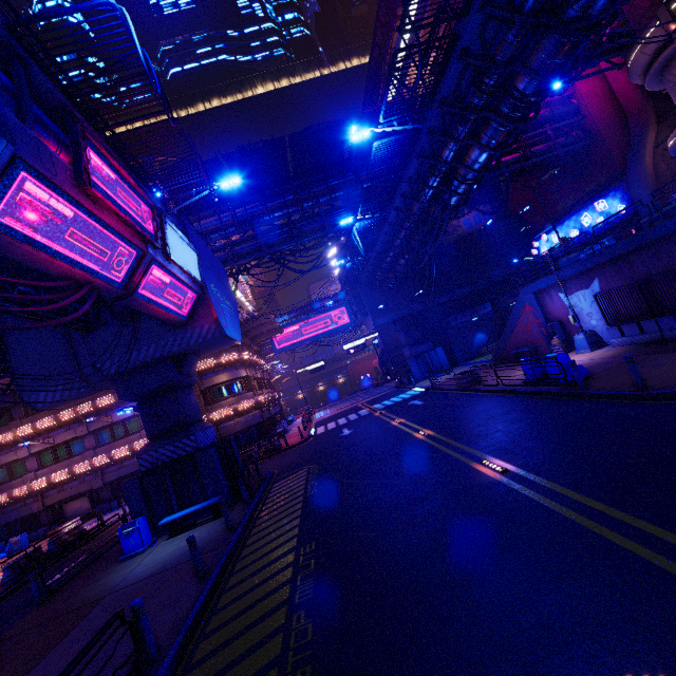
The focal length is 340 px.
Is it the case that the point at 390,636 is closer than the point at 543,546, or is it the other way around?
the point at 390,636

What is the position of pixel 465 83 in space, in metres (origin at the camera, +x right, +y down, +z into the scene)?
(4.84, -9.66, 12.85)

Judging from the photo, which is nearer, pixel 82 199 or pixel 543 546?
pixel 543 546

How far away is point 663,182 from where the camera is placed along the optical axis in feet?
81.6

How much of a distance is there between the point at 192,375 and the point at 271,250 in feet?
36.8

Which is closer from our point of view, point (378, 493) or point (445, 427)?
point (378, 493)

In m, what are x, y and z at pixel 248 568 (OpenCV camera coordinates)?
(-2.32, 6.01, 8.80)

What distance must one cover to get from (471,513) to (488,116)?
46.6 ft

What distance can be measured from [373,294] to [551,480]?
30.4 m

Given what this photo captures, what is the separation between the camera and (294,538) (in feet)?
31.5

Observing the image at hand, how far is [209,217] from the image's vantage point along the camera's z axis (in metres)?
26.0

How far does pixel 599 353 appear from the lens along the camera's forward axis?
1686cm

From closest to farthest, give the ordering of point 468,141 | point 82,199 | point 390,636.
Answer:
1. point 390,636
2. point 82,199
3. point 468,141

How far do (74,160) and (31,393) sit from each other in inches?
547

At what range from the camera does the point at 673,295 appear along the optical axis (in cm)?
1370

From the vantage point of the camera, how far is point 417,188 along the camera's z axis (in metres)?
18.5

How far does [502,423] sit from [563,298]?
453 inches

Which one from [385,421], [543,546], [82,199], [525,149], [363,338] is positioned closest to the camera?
[543,546]

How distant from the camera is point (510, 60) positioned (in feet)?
36.6

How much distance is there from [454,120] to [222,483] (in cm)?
1867

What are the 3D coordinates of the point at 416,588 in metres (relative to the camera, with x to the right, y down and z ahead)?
(1.33, 4.23, 5.70)

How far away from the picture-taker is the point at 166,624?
7246mm

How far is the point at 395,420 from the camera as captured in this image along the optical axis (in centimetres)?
2081
